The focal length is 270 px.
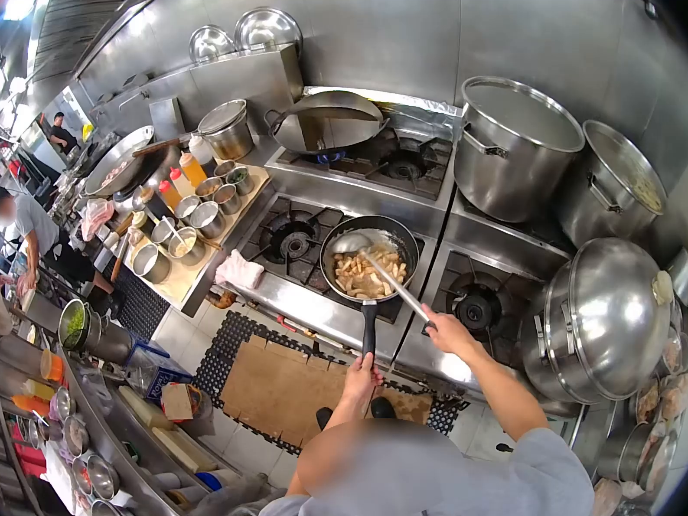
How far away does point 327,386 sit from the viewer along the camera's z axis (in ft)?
4.250

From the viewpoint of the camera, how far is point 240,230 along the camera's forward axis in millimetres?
984

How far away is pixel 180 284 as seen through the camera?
2.688 ft

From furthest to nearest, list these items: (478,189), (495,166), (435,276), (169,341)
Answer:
(169,341) → (435,276) → (478,189) → (495,166)

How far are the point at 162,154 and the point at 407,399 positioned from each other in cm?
188.9

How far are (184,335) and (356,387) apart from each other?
156.4 cm

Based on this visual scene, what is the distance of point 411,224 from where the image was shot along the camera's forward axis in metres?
0.933

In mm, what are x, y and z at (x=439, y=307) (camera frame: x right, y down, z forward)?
(287, 148, 764)

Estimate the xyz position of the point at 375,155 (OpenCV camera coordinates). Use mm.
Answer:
(115, -364, 899)

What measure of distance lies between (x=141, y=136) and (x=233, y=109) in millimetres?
776

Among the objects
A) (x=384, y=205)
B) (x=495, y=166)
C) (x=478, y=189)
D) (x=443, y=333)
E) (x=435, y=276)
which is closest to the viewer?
(x=443, y=333)

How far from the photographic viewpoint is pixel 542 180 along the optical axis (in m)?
0.562

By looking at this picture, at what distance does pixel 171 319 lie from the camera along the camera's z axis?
163.5cm

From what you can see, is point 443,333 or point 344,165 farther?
point 344,165

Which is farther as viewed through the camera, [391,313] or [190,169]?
[190,169]

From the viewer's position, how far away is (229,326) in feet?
5.100

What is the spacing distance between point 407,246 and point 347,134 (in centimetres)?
66.9

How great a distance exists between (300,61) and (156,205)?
841 mm

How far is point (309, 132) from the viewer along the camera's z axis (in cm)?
118.2

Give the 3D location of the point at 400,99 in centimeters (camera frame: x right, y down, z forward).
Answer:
(20.8, -57.0, 83.3)

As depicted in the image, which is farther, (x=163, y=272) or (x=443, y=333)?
(x=163, y=272)

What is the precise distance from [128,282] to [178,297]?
1818 mm

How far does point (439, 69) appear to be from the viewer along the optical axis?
2.326 feet
